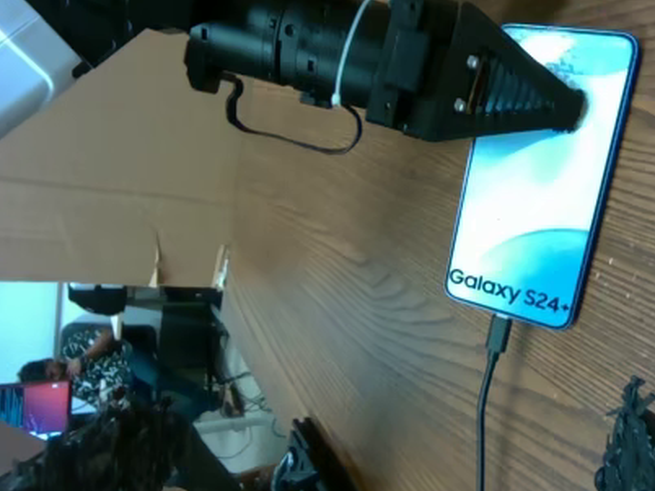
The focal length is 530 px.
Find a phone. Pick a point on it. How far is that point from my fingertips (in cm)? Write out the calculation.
Where the fingertips would meet: at (392, 430), depth: about 9.5 cm
Phone: at (536, 181), depth: about 30.2 cm
Forward = object depth - fingertip depth = 30.2 - 9.5 = 20.7 cm
Right of the fingertips: about 8.2 cm
Down from the fingertips: about -6.6 cm
Total distance = sqrt(forward^2 + right^2 + down^2) = sqrt(20.7^2 + 8.2^2 + (-6.6)^2) = 23.2 cm
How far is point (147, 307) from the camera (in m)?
3.210
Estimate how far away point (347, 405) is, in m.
0.503
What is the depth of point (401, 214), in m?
0.443
